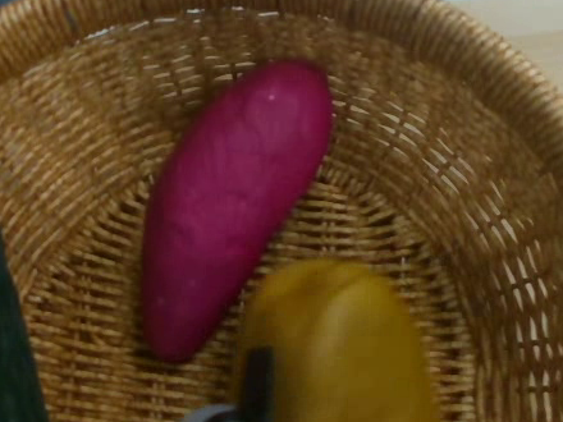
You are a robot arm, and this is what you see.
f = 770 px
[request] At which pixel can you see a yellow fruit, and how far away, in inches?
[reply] (347, 368), 8.5 inches
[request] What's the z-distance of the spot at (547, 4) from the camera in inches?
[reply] 12.1
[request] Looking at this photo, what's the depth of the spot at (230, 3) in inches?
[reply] 10.2
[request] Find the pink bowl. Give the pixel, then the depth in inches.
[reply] not in this picture
